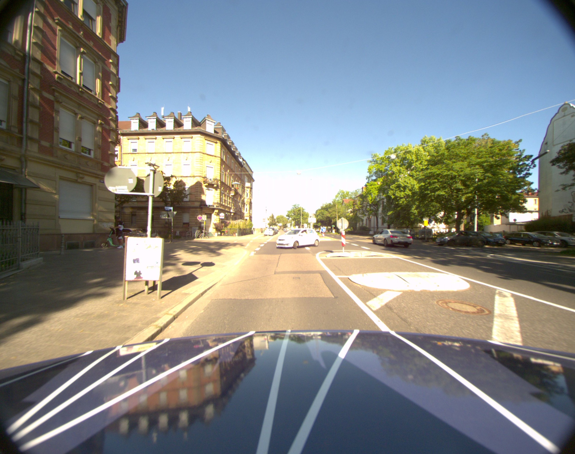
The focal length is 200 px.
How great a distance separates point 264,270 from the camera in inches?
315

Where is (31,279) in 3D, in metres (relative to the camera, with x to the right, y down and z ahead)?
(-6.96, 1.35, 5.46)

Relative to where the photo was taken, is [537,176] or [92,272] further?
[537,176]

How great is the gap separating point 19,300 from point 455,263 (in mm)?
14683

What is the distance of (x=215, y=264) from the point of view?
9100mm

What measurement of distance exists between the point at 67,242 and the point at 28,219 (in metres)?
1.72

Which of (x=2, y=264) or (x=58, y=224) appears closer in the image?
(x=2, y=264)

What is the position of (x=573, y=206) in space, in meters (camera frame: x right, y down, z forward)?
(18.81, -1.50, 13.35)

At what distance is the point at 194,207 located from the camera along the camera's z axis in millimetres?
29594

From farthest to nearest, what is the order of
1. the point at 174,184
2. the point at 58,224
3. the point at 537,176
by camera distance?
the point at 537,176
the point at 174,184
the point at 58,224

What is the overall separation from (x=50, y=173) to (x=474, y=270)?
63.1ft

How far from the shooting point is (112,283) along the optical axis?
5448 millimetres

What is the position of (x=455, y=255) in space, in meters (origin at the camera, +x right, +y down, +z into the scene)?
(10.68, 1.65, 12.95)

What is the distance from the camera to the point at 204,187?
3026 centimetres

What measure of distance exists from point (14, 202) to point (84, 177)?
122 inches

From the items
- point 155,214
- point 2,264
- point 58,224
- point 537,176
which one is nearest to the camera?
point 2,264

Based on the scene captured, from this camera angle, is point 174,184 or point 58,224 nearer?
point 58,224

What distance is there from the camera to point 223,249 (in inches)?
568

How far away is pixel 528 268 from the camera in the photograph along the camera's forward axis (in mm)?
8868

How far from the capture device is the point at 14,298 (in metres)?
4.15

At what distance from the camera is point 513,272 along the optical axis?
7.73 meters

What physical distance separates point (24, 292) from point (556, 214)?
56.3 m

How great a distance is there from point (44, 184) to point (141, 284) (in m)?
10.4
